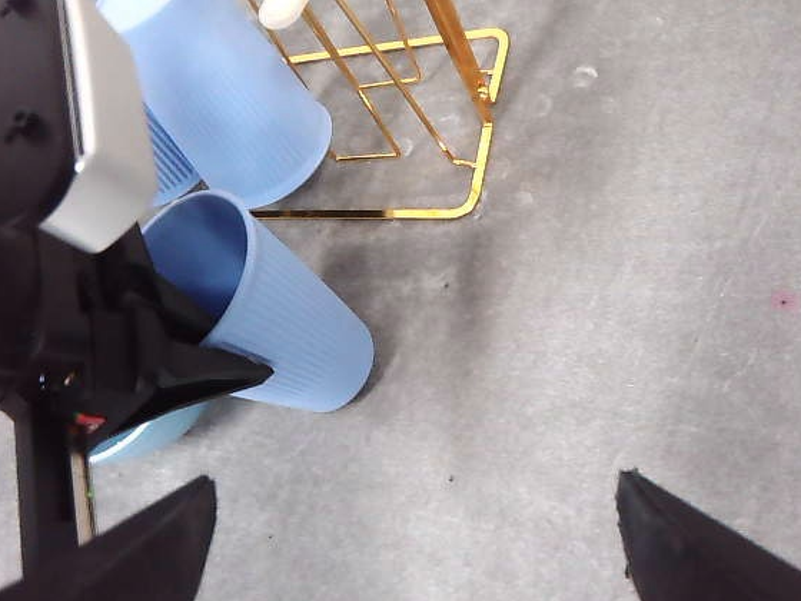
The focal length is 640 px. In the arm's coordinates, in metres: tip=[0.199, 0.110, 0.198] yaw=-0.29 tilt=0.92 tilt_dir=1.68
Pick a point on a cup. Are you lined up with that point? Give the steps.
Cup: at (292, 321)
Spot straight below the gripper: (607, 584)
Offset right in the picture ≈ -0.090 m
Offset up in the picture ≈ 0.090 m
Picture right, in the arm's axes = (cos(yaw), sin(yaw)) = (cos(-0.29), sin(-0.29)) = (0.958, -0.286)
Picture up, in the arm's axes = (-sin(yaw), cos(yaw)) = (0.286, 0.958)
Move = offset right * picture right + offset up * picture up = -0.090 * (0.958, -0.286) + 0.090 * (0.286, 0.958) = (-0.060, 0.112) m
New position = tip + move = (0.199, 0.110) + (-0.060, 0.112) = (0.139, 0.222) m
Length of the move = sqrt((-0.060)^2 + 0.112^2) = 0.127 m
Lined up (within 0.02 m)? 0.127 >= 0.02, so no
